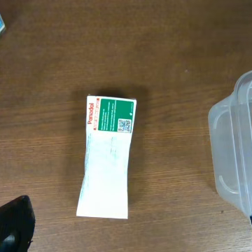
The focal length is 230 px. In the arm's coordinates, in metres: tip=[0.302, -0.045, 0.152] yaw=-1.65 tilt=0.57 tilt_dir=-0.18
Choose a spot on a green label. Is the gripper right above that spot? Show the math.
Green label: at (114, 115)
Going straight down, the gripper lands at: (135, 172)
Offset right in the picture ~ -0.023 m
Offset up in the picture ~ 0.060 m
Picture right, in the arm's axes = (cos(yaw), sin(yaw)) = (cos(-1.65), sin(-1.65)) = (-0.079, -0.997)
Picture up, in the arm's axes = (-sin(yaw), cos(yaw)) = (0.997, -0.079)
Move = offset right * picture right + offset up * picture up = -0.023 * (-0.079, -0.997) + 0.060 * (0.997, -0.079) = (0.062, 0.018) m
New position = tip + move = (0.302, -0.045) + (0.062, 0.018) = (0.364, -0.027) m
Distance to move = sqrt(0.062**2 + 0.018**2) = 0.065 m
Lined up (within 0.02 m)? 0.065 >= 0.02, so no
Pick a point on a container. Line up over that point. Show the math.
Container: at (222, 126)
Going straight down, the gripper lands at: (135, 172)
Offset right in the picture ~ 0.102 m
Offset up in the picture ~ 0.055 m
Picture right, in the arm's axes = (cos(yaw), sin(yaw)) = (cos(-1.65), sin(-1.65)) = (-0.079, -0.997)
Picture up, in the arm's axes = (-sin(yaw), cos(yaw)) = (0.997, -0.079)
Move = offset right * picture right + offset up * picture up = 0.102 * (-0.079, -0.997) + 0.055 * (0.997, -0.079) = (0.047, -0.106) m
New position = tip + move = (0.302, -0.045) + (0.047, -0.106) = (0.349, -0.151) m
Distance to move = sqrt(0.047**2 + (-0.106)**2) = 0.116 m
Already lined up (within 0.02 m)? 0.116 >= 0.02, so no
